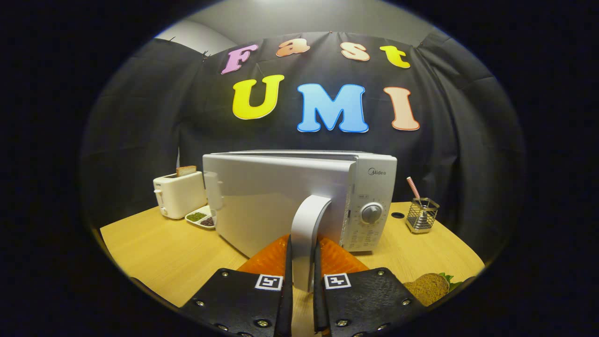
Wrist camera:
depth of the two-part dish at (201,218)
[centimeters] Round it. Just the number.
42
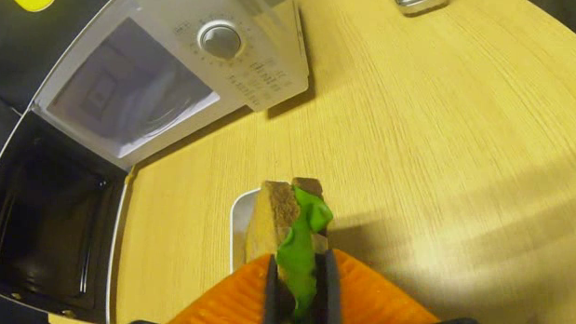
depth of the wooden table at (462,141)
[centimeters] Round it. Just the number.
23
